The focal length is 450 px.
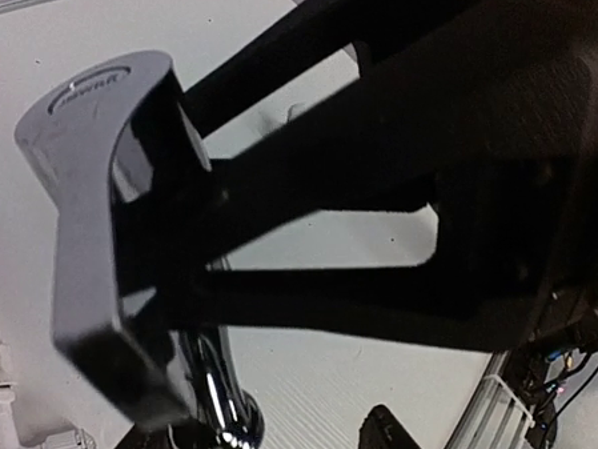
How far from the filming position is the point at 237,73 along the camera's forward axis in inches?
3.45

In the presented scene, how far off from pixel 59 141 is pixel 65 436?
0.280m

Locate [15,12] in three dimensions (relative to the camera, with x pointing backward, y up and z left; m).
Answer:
(-0.430, 0.252, 0.341)

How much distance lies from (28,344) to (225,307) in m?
0.304

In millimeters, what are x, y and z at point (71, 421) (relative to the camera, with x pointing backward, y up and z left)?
(-286, -149, 165)

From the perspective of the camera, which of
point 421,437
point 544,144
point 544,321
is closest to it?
point 544,144

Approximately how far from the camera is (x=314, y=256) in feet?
1.563

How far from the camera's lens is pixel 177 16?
1.841ft

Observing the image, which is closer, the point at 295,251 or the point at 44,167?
the point at 44,167

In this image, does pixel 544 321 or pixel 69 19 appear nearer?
pixel 544 321

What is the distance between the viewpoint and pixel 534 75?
0.044 metres

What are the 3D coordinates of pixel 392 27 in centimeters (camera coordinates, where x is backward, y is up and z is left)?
(-8.9, 4.1, -2.0)

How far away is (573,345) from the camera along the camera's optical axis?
51.1 cm

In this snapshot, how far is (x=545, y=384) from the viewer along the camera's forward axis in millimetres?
534

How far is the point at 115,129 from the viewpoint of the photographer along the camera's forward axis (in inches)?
2.29

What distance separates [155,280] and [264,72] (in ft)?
0.157

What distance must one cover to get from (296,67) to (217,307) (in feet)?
0.167

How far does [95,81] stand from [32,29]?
1.636 ft

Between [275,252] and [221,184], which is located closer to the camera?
[221,184]

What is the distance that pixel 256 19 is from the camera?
645 millimetres

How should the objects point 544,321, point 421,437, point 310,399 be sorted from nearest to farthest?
point 544,321 → point 310,399 → point 421,437

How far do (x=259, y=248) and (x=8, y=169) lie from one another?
0.829ft

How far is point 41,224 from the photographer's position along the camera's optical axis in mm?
345
